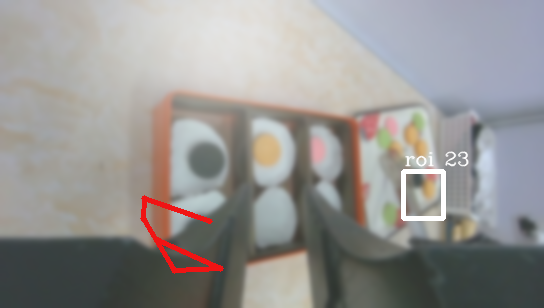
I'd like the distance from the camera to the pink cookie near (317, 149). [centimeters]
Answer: 47.3 cm
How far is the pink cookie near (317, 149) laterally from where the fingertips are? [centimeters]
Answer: Right by 6.9 cm
